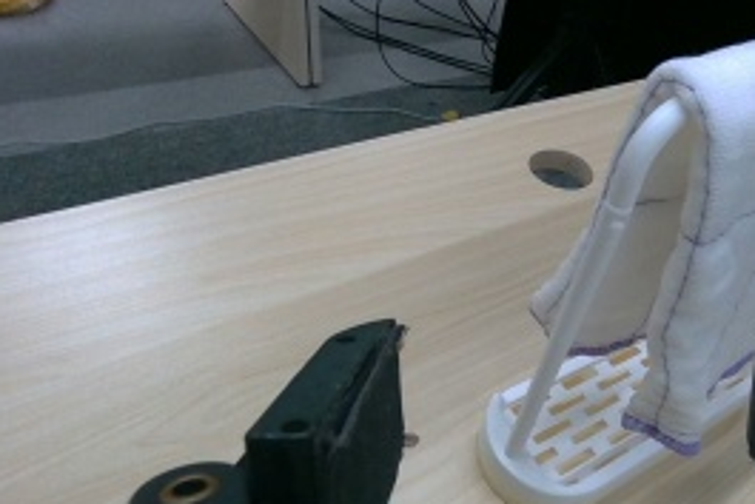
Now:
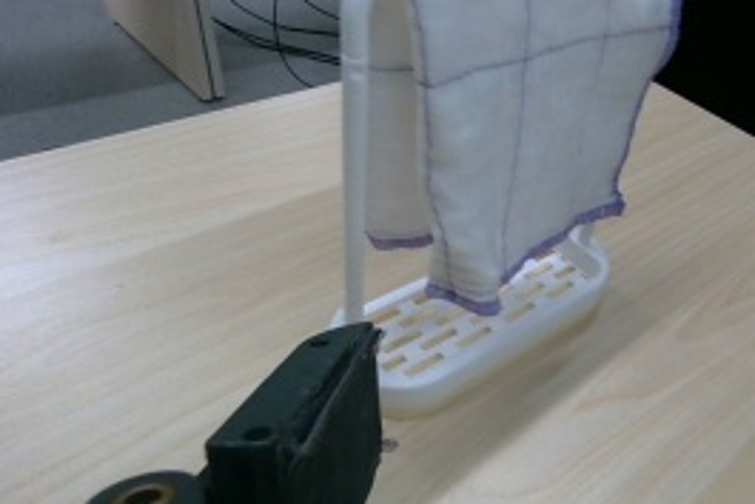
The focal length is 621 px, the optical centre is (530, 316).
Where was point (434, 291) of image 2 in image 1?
[633, 424]
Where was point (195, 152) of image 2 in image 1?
[338, 188]
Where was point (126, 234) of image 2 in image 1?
[275, 279]
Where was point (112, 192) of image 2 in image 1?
[261, 229]
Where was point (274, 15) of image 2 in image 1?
[377, 6]
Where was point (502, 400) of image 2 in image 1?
out of view
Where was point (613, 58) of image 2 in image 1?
out of view
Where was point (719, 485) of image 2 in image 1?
out of view
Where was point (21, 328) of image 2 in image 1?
[179, 379]
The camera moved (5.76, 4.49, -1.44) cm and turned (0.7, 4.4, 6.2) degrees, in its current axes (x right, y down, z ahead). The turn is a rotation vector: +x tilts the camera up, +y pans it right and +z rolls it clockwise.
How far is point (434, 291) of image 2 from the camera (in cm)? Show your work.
In image 1: (633, 424)
Lens distortion: small
Corrected for the turn = (633, 424) rotated by (-0.7, -4.4, -6.2) degrees = (596, 422)
Parallax in x = 596 − 434 = 162 px
Pixels from centre = 596 − 530 = 66 px
Depth = (focal length × move right − pixels from centre × move ahead) / parallax = (621 × 5.76 − 66 × (-1.44)) / 162 = (3576.96 − (-95.04)) / 162 = 3672 / 162 = 22.7 cm
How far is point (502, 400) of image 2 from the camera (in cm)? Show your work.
In image 1: out of view, so can't triangulate
Estimated depth ≈ 30.6 cm
